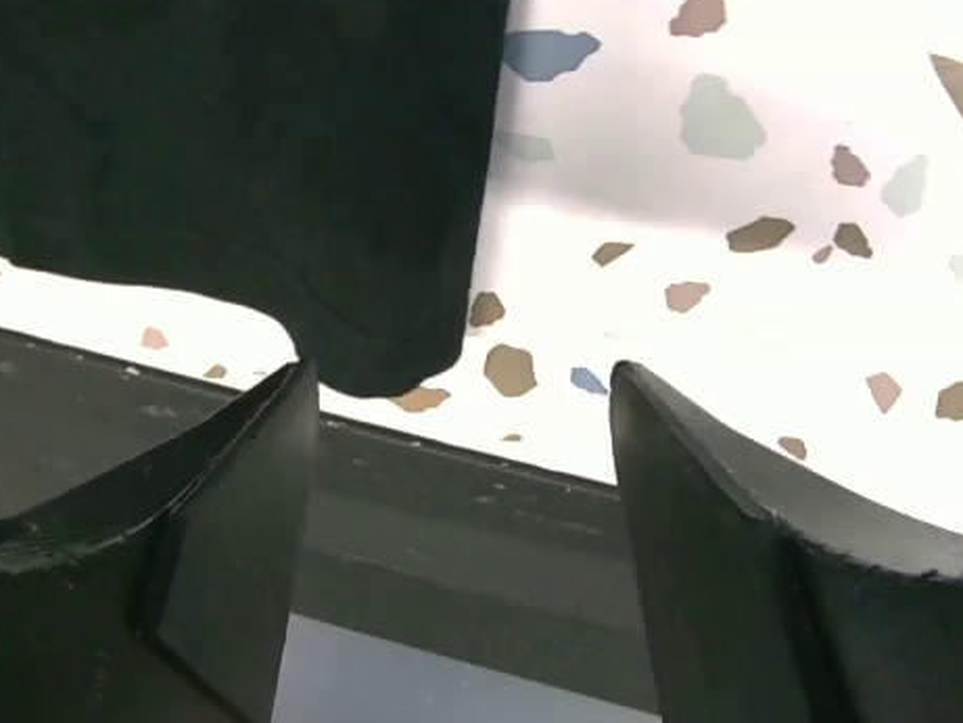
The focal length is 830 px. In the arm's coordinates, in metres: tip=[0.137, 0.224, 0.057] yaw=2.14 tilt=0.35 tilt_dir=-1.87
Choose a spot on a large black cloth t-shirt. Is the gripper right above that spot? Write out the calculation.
Large black cloth t-shirt: pixel (130, 26)
Spot straight below the gripper: (517, 234)
Error right in the image ≈ -0.084 m
Error up in the image ≈ 0.044 m
Image right, in the arm's axes = (cos(yaw), sin(yaw)) = (cos(2.14), sin(2.14)) = (-0.539, 0.842)
Image up, in the arm's axes = (-sin(yaw), cos(yaw)) = (-0.842, -0.539)
Move = error right × image right + error up × image up = -0.084 × (-0.539, 0.842) + 0.044 × (-0.842, -0.539) = (0.008, -0.094) m
Target = tip + move = (0.137, 0.224) + (0.008, -0.094) = (0.145, 0.130) m
Distance to move = √(0.008² + (-0.094)²) = 0.094 m
Lined up (within 0.02 m)? 0.094 ≥ 0.02, so no
